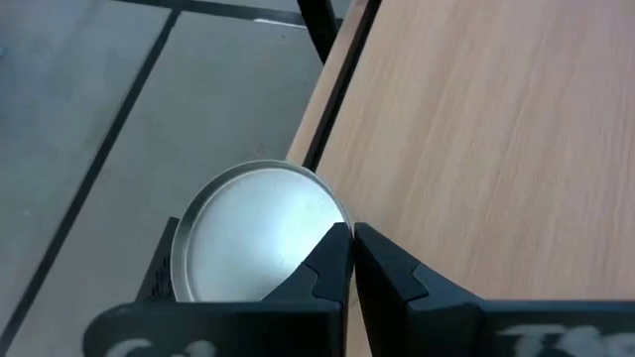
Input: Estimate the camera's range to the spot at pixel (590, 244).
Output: 6.4 inches
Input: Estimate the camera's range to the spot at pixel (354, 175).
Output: 8.1 inches
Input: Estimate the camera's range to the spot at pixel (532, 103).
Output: 7.4 inches
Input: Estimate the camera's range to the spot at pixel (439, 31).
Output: 8.5 inches
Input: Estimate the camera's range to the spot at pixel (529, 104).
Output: 7.4 inches
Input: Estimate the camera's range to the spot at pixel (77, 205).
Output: 54.7 inches
